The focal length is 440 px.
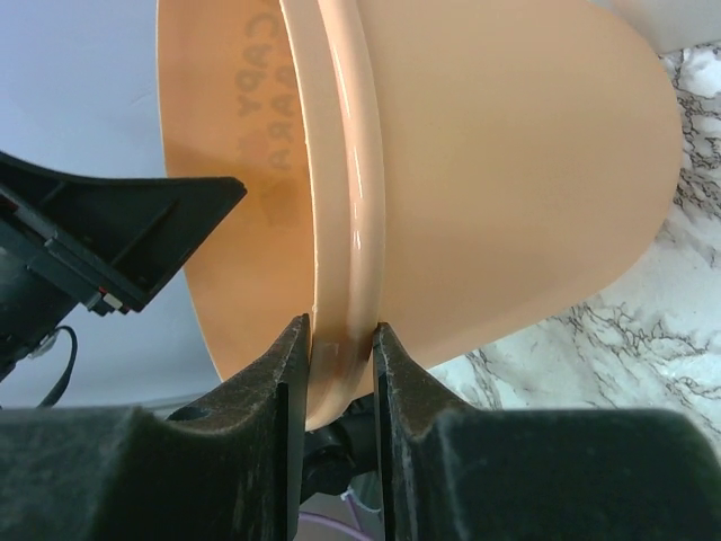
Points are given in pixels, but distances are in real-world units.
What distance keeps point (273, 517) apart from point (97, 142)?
473 millimetres

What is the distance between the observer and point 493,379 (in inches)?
15.40

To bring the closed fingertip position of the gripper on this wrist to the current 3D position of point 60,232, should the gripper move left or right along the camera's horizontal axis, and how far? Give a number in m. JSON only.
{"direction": "left", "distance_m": 0.127}

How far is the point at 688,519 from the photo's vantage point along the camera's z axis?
0.095 feet

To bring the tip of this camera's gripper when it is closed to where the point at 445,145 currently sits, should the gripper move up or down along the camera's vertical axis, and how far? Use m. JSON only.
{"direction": "up", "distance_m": 0.059}

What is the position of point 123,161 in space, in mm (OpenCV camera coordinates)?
(-253, -118, 460)

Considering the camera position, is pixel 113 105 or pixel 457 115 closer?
pixel 457 115

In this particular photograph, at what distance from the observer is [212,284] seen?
0.29 m

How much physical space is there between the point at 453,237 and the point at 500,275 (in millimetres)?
37

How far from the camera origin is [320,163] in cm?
11.8

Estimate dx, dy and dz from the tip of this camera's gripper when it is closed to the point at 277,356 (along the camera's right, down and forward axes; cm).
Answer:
(-1.6, 0.1, -4.0)

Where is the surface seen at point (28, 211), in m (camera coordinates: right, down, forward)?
(-0.143, -0.027, 0.186)

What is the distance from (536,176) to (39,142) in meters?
0.46

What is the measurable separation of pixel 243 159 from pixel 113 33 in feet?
0.75

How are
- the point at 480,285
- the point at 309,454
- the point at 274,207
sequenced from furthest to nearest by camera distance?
the point at 309,454, the point at 274,207, the point at 480,285

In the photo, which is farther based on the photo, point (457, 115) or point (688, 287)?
point (688, 287)

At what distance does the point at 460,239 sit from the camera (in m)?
0.15

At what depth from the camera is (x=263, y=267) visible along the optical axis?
11.46 inches

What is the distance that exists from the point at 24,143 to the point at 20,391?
1.199ft

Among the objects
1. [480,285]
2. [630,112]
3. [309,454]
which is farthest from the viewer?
[309,454]

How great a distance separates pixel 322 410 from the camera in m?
0.15

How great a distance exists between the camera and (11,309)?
0.713 feet

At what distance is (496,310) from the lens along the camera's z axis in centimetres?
18.5

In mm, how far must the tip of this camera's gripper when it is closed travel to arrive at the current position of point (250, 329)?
146

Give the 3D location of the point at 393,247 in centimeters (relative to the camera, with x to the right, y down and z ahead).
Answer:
(0.9, -0.8, 13.6)

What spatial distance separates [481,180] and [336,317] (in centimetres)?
6.7

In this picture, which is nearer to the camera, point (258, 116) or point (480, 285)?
point (480, 285)
